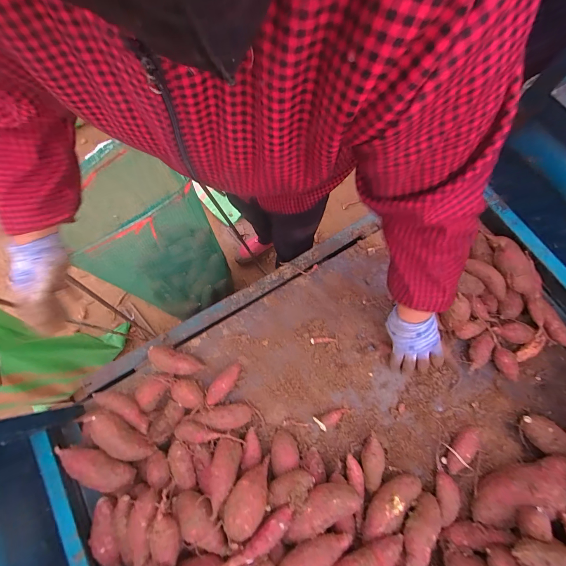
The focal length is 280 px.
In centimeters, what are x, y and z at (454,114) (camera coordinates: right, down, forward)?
(12.2, -12.1, 20.1)

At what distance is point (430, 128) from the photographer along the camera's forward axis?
8.16 inches

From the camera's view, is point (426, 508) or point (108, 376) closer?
point (426, 508)

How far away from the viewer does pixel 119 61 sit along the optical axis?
195 mm

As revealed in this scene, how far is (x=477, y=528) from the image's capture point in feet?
1.58

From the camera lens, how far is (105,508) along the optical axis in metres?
0.47

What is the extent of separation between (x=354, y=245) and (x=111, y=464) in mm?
640

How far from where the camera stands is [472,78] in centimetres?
17.6

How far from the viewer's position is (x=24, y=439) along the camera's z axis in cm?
46.0

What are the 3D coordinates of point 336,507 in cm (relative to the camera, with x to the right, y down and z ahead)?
(8.6, 36.0, 45.2)

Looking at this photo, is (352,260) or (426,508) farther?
(352,260)

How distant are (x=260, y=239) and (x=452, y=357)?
0.84 m

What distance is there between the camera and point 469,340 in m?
0.59

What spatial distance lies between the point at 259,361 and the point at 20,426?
1.318ft

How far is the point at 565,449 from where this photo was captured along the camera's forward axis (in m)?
0.48

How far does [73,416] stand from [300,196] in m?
0.62

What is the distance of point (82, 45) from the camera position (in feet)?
0.65

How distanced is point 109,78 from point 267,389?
0.54 m

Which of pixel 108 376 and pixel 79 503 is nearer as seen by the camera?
pixel 79 503

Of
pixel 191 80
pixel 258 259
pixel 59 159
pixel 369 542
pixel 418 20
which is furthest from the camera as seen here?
pixel 258 259

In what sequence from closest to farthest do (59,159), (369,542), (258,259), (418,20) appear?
(418,20) → (59,159) → (369,542) → (258,259)

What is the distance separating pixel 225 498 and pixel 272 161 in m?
0.50

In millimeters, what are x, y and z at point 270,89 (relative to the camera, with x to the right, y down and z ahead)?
(-8, -126, 183)
